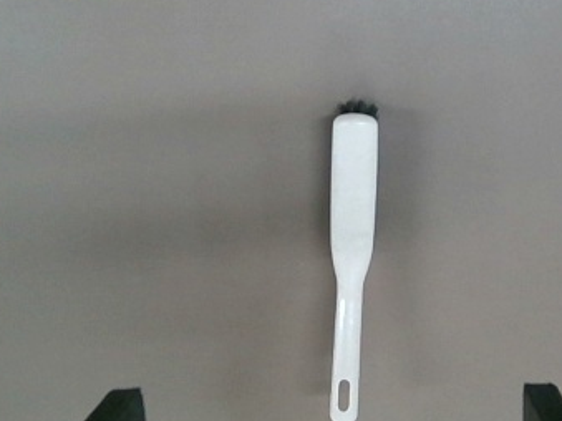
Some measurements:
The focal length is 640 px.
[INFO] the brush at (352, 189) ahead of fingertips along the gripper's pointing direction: 15.6 inches.
